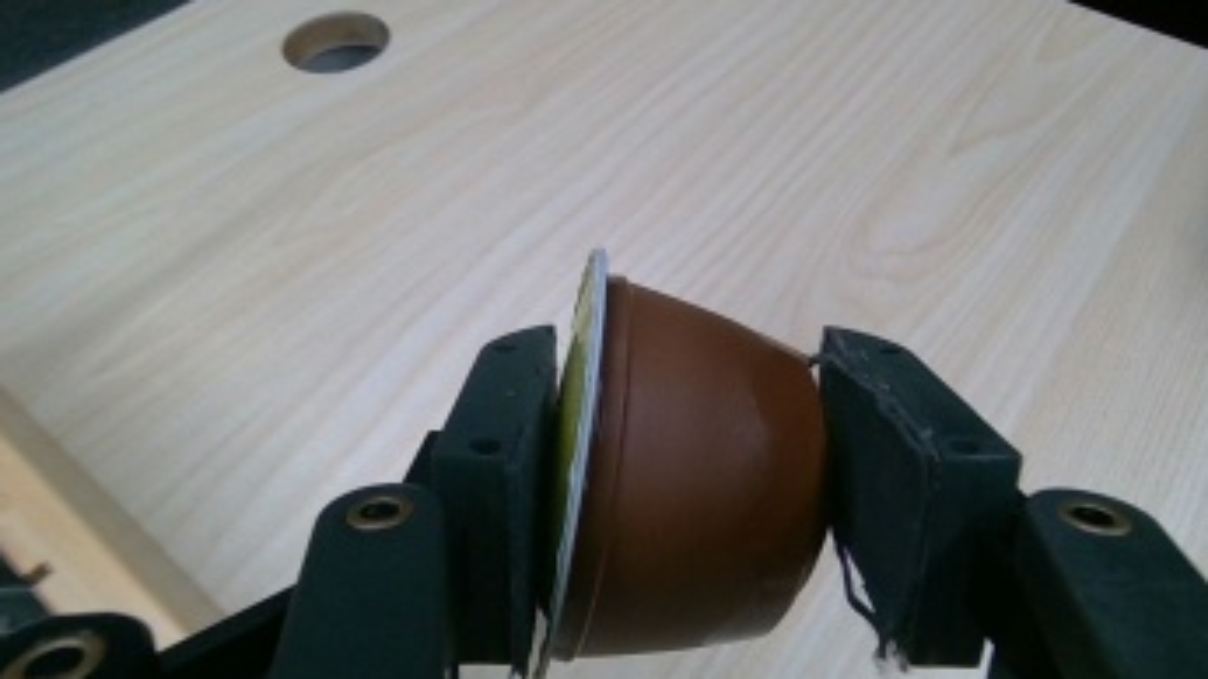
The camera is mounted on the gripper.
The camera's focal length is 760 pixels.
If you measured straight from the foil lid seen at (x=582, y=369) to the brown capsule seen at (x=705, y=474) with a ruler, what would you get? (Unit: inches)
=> 0.7 in
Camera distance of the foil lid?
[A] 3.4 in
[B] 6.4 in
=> A
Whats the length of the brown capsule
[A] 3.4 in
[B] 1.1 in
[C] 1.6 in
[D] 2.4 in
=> C
